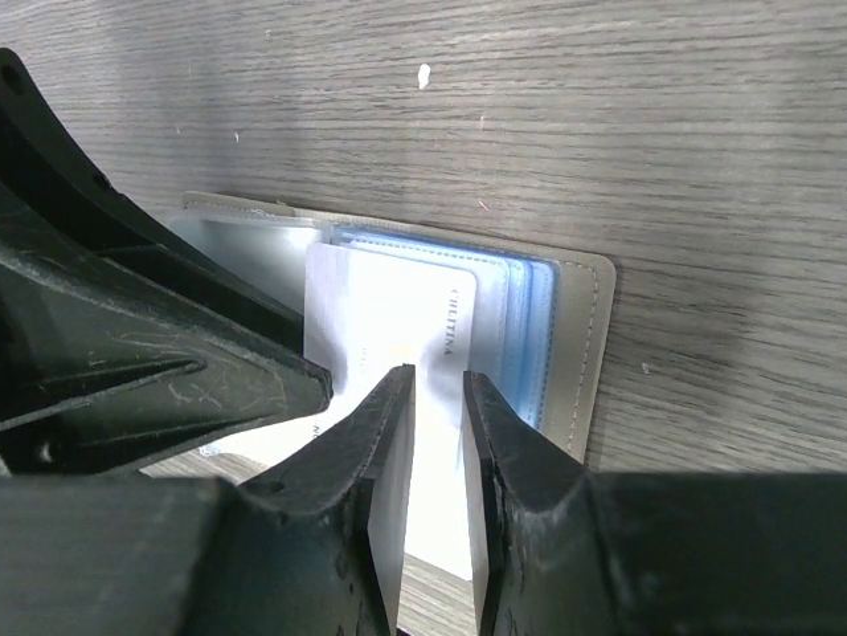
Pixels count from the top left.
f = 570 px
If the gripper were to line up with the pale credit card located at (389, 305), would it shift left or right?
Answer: left
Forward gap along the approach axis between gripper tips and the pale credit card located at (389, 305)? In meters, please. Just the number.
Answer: 0.024
